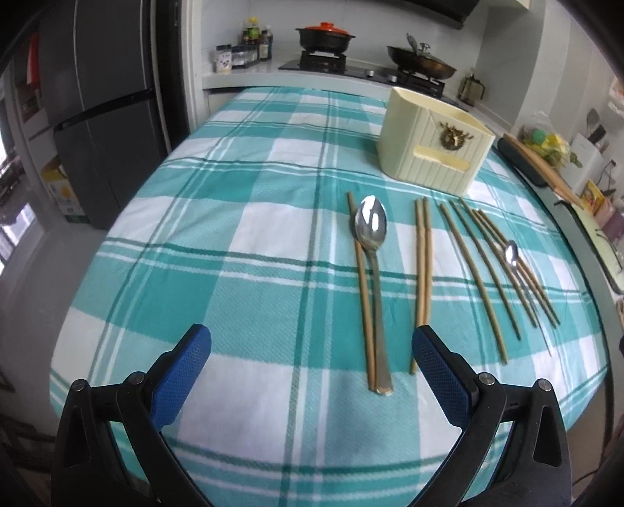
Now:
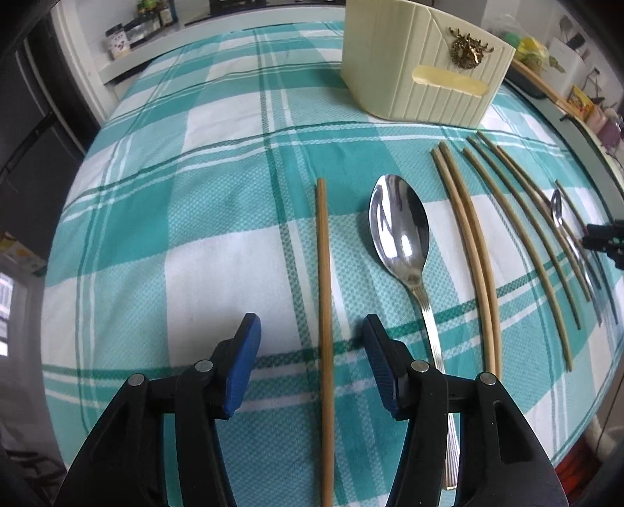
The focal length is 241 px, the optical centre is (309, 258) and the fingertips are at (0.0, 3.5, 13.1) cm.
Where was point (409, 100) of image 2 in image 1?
[410, 168]
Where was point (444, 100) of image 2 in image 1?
[435, 171]
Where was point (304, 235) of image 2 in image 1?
[325, 216]
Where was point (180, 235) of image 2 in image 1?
[257, 198]
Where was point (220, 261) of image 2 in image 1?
[277, 214]
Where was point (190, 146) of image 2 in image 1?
[272, 159]
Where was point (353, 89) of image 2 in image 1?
[380, 156]
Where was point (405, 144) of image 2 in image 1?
[399, 193]
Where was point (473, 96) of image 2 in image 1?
[457, 171]
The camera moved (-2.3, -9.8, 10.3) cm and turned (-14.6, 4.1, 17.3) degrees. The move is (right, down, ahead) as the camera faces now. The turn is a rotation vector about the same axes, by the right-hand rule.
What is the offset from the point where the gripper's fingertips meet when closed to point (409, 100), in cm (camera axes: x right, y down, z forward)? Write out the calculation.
In image 1: (410, 168)
Lens distortion: too large to triangulate
Estimated depth: about 17.3 cm
Right of the camera: about 9.2 cm
Down from the camera: about -14.5 cm
Offset = (right, down, depth) - fingertips = (9.2, -14.5, 17.3) - (0.0, 3.5, 13.1) = (9.2, -18.0, 4.2) cm
Is that point where the fingertips would close? no
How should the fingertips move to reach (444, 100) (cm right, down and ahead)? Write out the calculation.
In image 1: (435, 171)
Lens distortion: too large to triangulate
Estimated depth: about 17.0 cm
Right of the camera: about 13.2 cm
Down from the camera: about -15.4 cm
Offset = (right, down, depth) - fingertips = (13.2, -15.4, 17.0) - (0.0, 3.5, 13.1) = (13.2, -18.9, 3.9) cm
Is that point where the fingertips would close? no
